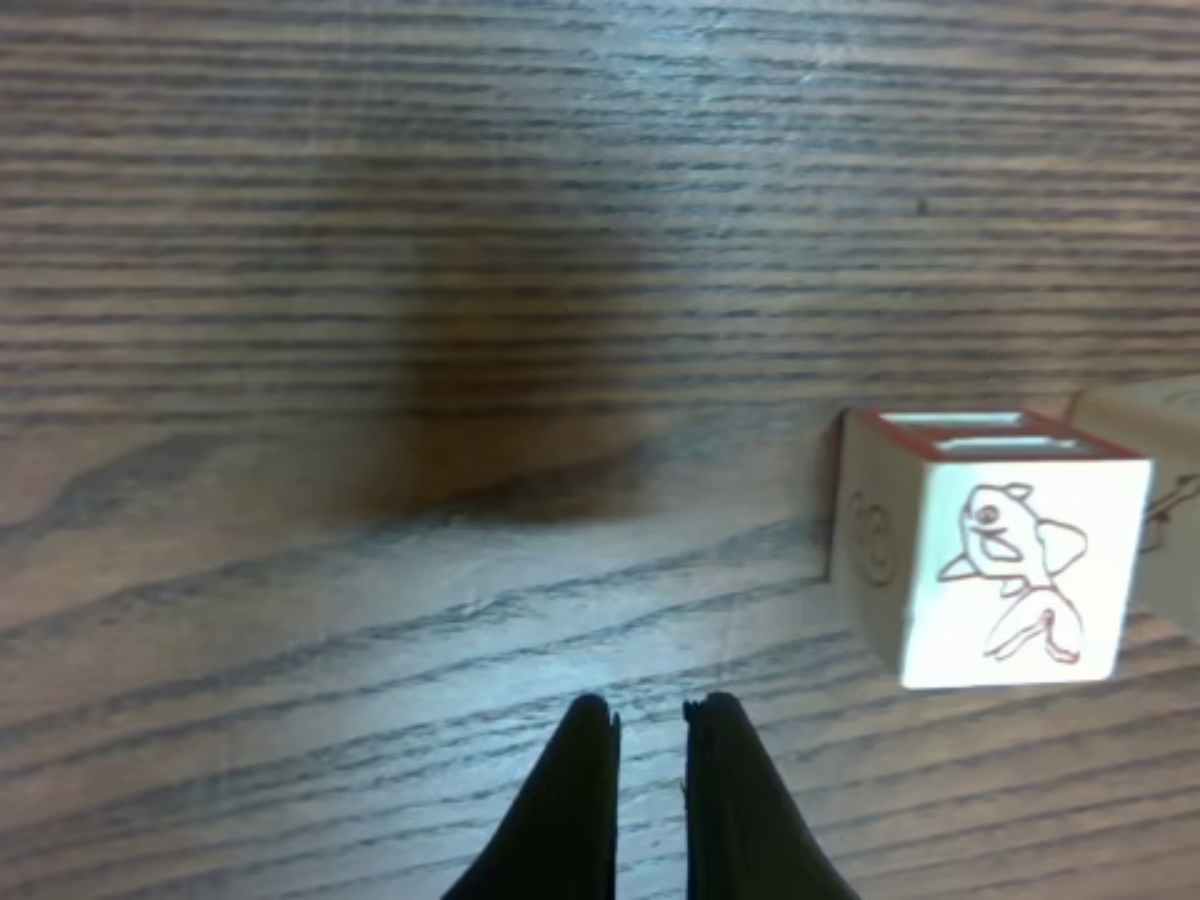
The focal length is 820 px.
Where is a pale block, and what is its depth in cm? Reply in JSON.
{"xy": [986, 508], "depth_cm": 9.7}
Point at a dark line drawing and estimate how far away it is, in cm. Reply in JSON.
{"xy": [1021, 548], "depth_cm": 9.9}
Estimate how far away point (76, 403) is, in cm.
11.0
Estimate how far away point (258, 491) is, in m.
0.116
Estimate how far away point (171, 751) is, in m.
0.126
